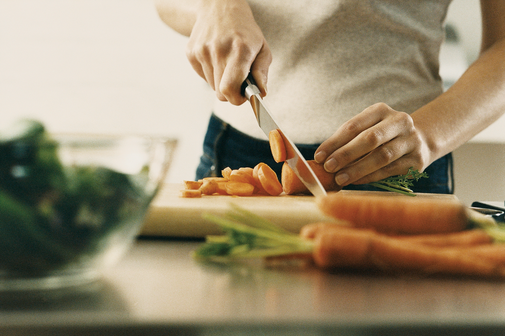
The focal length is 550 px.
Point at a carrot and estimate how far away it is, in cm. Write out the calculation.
Pixel: (395, 213)
Edge pixels: (317, 204), (467, 220)
Size in pixels = √((467 - 317)² + (220 - 204)²) = 151 px
True size ≈ 15.5 cm
Distance from the camera = focal length · true size / size in pixels = 550 · 15.5 / 151 = 56.5 cm
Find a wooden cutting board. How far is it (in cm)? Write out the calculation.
Pixel: (264, 206)
Edge pixels: (146, 216), (454, 196)
Size in pixels = √((454 - 146)² + (216 - 196)²) = 309 px
True size ≈ 40.2 cm
Distance from the camera = focal length · true size / size in pixels = 550 · 40.2 / 309 = 71.6 cm
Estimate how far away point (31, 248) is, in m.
0.47
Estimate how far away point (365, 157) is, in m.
1.02
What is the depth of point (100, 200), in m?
0.48
